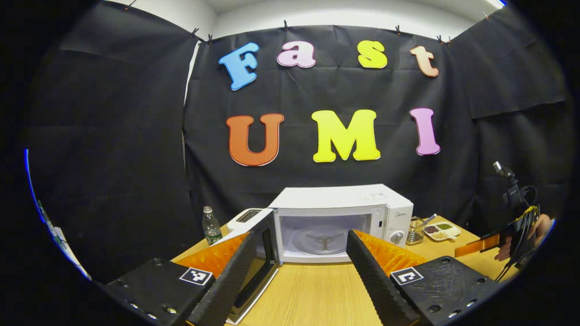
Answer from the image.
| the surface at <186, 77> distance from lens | 33.9 in |
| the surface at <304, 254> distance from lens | 19.3 in |
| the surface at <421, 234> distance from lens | 19.8 in |
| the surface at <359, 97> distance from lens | 32.9 in |
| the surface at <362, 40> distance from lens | 31.5 in |
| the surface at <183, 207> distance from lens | 34.0 in |
